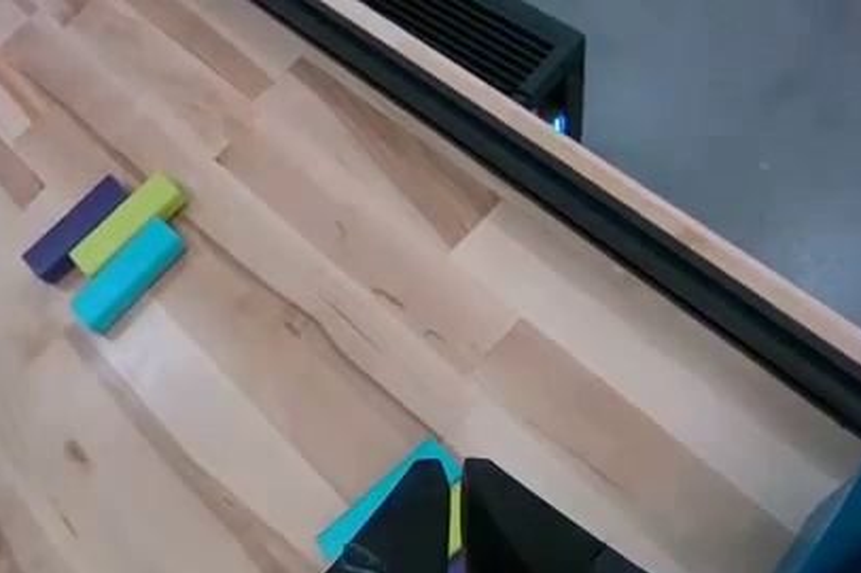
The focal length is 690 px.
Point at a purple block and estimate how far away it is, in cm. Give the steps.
Position in the image: (47, 257)
Endpoints: (36, 274), (122, 188)
Apparent size = √((122 − 36)² + (274 − 188)²) = 122 px
Real size ≈ 7.4 cm
Depth = focal length × real size / apparent size = 690 × 7.4 / 122 = 41.9 cm
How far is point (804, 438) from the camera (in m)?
0.31
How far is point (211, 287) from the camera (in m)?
0.41
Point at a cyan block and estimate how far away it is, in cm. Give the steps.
Position in the image: (145, 255)
Endpoints: (83, 322), (171, 230)
Apparent size = √((171 − 83)² + (322 − 230)²) = 127 px
Real size ≈ 7.4 cm
Depth = focal length × real size / apparent size = 690 × 7.4 / 127 = 40.2 cm
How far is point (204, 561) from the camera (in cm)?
35.9
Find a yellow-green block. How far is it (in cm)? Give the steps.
Position in the image: (155, 200)
Endpoints: (81, 270), (174, 184)
Apparent size = √((174 − 81)² + (270 − 184)²) = 127 px
Real size ≈ 7.6 cm
Depth = focal length × real size / apparent size = 690 × 7.6 / 127 = 41.3 cm
